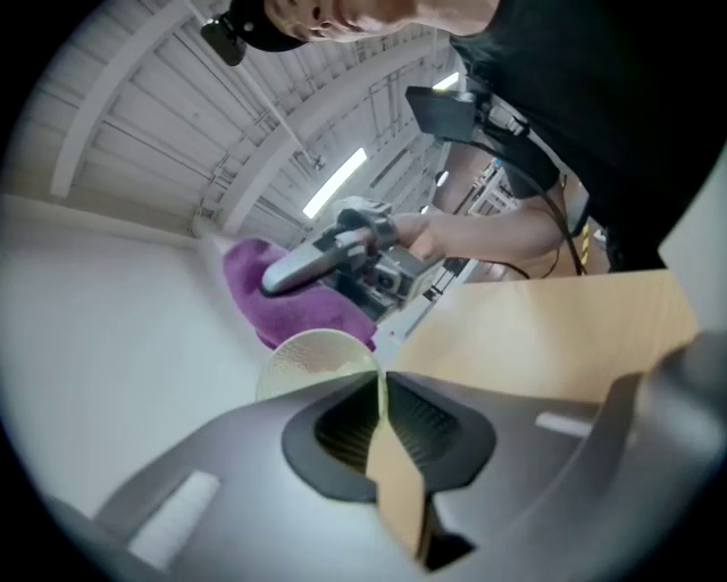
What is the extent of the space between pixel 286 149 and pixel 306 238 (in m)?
1.87

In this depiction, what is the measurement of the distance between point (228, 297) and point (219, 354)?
481 millimetres

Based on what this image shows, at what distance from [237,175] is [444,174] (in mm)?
4235

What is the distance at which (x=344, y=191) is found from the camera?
2.77m

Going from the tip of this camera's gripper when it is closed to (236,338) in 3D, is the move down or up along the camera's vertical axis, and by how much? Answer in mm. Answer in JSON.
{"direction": "down", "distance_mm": 256}

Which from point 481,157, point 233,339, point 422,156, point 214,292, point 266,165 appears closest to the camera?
point 233,339

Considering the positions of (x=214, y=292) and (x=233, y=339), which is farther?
(x=214, y=292)

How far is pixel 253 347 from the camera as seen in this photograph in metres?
0.92

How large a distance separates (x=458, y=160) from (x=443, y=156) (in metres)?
0.51

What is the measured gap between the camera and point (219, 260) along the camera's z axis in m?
1.04

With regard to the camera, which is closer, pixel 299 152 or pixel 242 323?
pixel 242 323

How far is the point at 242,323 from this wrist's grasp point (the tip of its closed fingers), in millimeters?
1269

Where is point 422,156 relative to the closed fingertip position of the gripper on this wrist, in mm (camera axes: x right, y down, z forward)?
(1214, -3303, 3406)

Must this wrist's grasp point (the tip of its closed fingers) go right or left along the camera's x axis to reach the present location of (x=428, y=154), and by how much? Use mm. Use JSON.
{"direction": "right", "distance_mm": 1401}

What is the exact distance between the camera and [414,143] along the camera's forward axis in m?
3.02

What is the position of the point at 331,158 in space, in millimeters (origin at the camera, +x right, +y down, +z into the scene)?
(-604, -1903, 2124)

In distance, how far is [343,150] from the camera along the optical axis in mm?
2168

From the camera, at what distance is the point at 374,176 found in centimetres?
305.8

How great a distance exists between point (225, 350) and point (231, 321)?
25.6 cm

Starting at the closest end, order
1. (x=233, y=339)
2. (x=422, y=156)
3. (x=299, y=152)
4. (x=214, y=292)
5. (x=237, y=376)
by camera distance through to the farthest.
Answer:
1. (x=237, y=376)
2. (x=233, y=339)
3. (x=214, y=292)
4. (x=299, y=152)
5. (x=422, y=156)

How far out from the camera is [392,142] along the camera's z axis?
2759 mm

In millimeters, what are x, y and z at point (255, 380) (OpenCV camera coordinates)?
(-627, 494, 746)

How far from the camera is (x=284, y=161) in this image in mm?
1328

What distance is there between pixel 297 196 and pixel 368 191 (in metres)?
1.61

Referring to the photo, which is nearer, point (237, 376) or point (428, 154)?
point (237, 376)

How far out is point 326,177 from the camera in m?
2.36

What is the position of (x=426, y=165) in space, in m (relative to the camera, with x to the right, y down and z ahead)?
(1.385, -3.142, 3.722)
